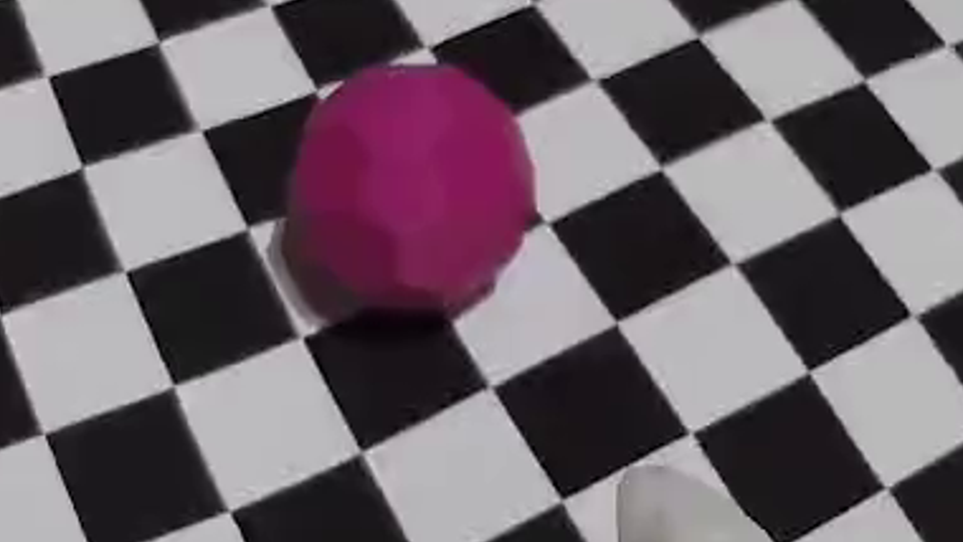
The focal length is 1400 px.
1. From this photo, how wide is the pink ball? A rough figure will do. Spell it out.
Three centimetres.
